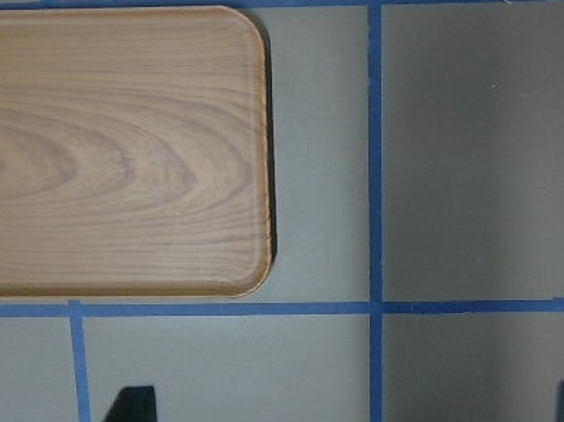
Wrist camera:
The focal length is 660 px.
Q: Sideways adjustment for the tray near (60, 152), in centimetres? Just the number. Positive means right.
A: -20.1
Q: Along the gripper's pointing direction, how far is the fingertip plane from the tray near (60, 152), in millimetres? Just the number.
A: 351
